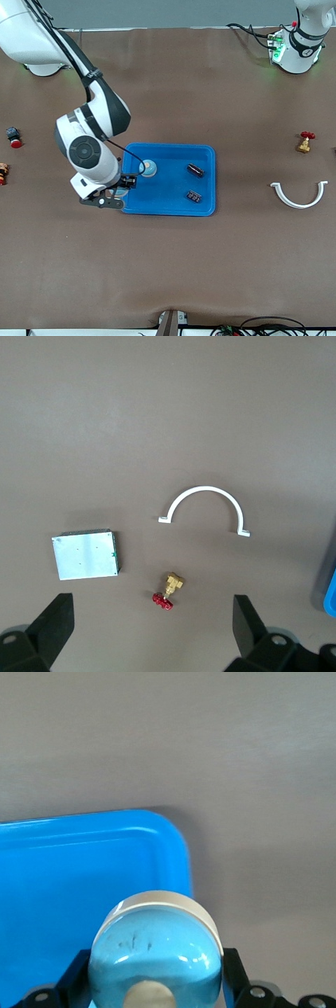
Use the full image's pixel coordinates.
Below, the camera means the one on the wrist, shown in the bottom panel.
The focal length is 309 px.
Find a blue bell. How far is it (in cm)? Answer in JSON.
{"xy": [154, 963], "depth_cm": 11.7}
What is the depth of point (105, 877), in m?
0.256
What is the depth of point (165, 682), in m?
0.228
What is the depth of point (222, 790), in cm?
24.4
